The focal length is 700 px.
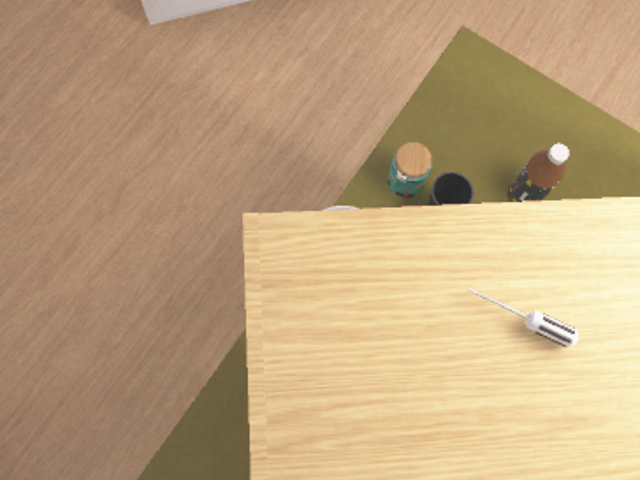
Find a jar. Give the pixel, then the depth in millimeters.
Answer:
(410,169), 1168 millimeters

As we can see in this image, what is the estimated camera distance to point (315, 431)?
1.818ft

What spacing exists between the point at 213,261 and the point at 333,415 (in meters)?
1.45

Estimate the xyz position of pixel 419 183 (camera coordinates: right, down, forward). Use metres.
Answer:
(0.172, -0.097, 1.201)

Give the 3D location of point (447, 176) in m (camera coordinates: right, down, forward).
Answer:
(0.216, -0.107, 1.171)

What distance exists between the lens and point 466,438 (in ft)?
1.82

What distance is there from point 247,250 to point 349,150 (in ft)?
5.00

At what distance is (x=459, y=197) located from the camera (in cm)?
120.8

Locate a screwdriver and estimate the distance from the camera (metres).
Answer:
(542,324), 0.567 metres

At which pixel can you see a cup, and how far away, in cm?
(450, 190), 121.4 cm

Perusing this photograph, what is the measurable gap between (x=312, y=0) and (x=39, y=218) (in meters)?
1.05

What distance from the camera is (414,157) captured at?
117.5 centimetres

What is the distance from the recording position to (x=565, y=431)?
0.56m

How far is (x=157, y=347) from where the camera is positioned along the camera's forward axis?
1.90 m

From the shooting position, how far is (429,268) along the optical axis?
1.959 feet

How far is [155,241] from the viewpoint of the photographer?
1.99 metres

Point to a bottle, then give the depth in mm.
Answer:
(538, 174), 1130 mm
